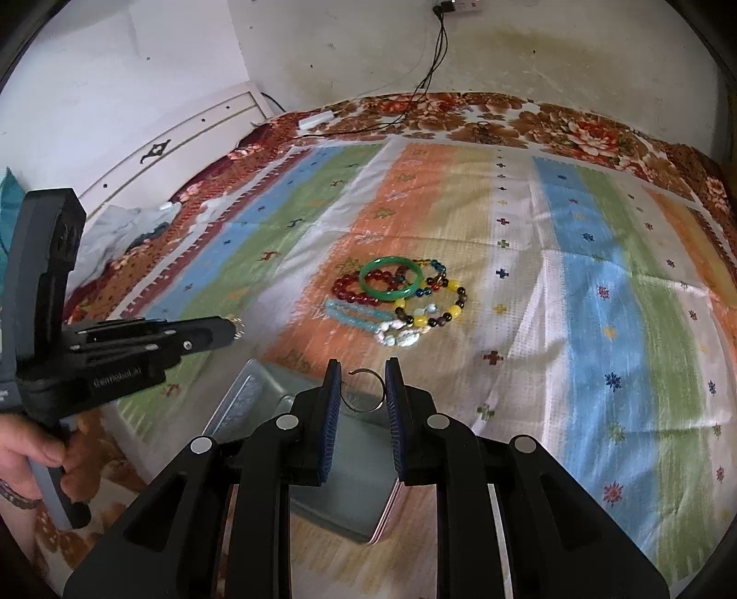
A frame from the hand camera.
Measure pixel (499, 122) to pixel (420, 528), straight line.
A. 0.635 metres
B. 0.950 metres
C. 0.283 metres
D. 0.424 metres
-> B
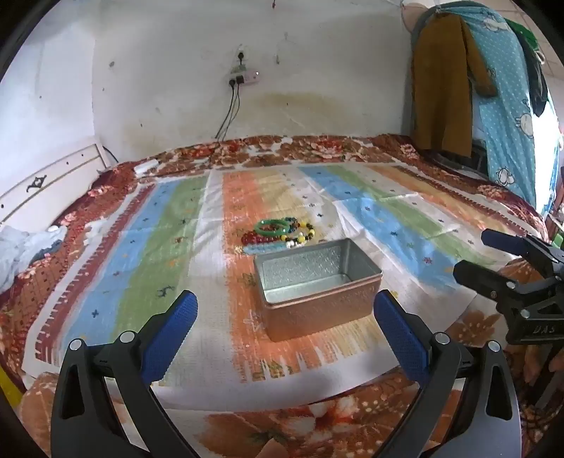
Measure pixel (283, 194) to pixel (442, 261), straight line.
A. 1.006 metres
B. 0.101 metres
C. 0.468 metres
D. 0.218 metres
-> C
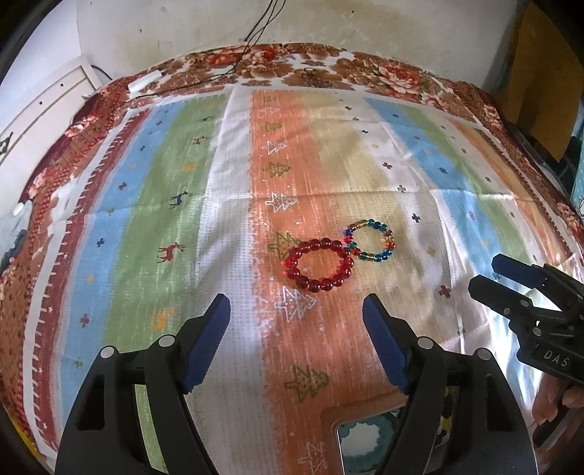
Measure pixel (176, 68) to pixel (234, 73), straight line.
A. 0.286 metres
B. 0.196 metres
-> A
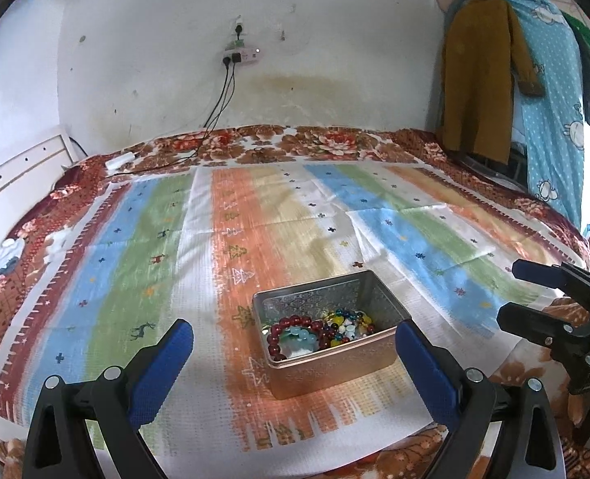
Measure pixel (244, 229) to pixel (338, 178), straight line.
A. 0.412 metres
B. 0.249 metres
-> A
